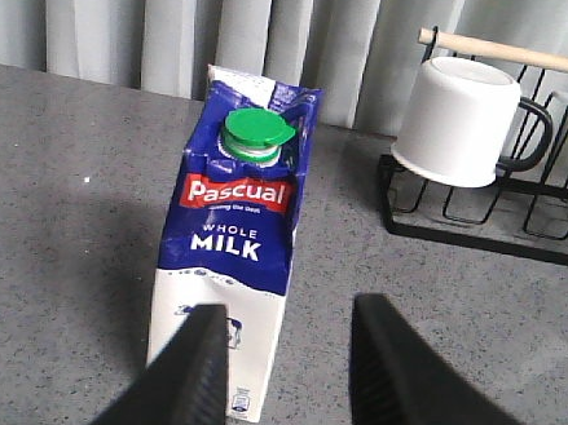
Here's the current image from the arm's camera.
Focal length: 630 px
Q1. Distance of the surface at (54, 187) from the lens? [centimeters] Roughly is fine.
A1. Around 57 cm

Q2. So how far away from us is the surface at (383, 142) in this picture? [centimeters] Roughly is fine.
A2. Around 75 cm

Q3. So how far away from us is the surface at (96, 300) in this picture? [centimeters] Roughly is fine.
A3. Around 47 cm

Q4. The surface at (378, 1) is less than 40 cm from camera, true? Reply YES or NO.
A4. NO

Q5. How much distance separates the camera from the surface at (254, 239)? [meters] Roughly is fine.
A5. Around 0.34 m

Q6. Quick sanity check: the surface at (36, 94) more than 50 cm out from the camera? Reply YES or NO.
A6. YES

